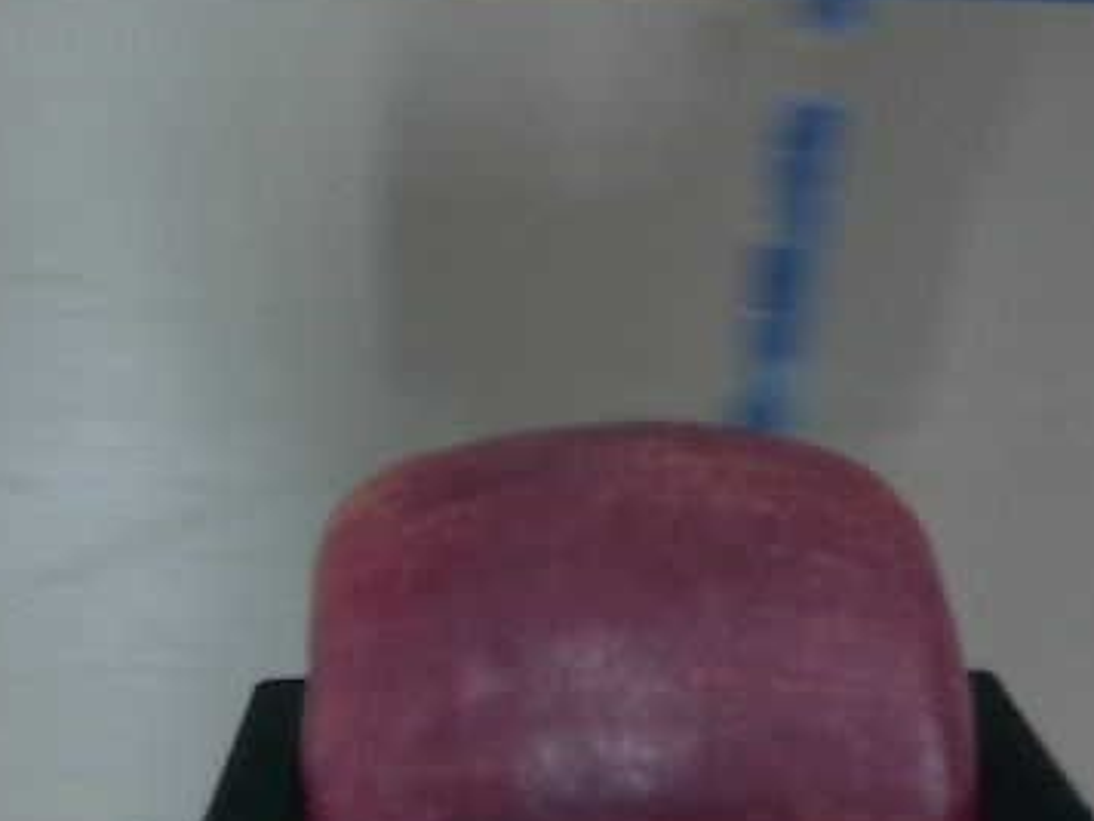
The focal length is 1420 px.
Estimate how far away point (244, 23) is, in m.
0.232
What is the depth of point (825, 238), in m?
0.249
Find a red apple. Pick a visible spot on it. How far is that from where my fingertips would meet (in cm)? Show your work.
Where the fingertips would meet: at (619, 741), depth ≈ 16.0 cm
Red apple: at (634, 714), depth ≈ 13.6 cm
Forward = object depth - fingertip depth = 13.6 - 16.0 = -2.4 cm
Right of the fingertips ≈ -0.1 cm
Down from the fingertips ≈ -1.1 cm
Straight-line distance = √(forward² + right² + down²) = √((-2.4)² + (-0.1)² + (-1.1)²) = 2.6 cm
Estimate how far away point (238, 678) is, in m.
0.265
